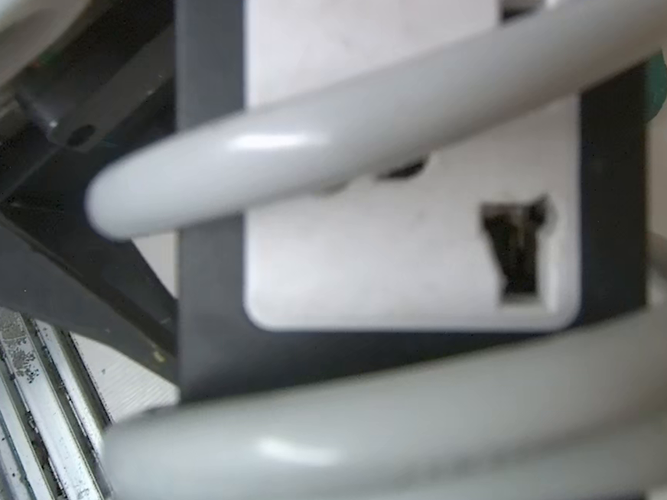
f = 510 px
> What's the camera's distance to point (x=70, y=402)?
507 mm
> how much farther is point (x=13, y=248) compared to point (x=375, y=8)
88 mm
> Depth reading at point (x=180, y=412)?
59 mm
> Depth of point (x=477, y=47) from the viewer?
45 mm
> Find the distance between point (x=303, y=47) and the camera.
52 mm
> Tell me the distance between the camera and point (x=356, y=147).
47 mm
> need distance point (x=375, y=8) to point (x=180, y=412)
44 mm
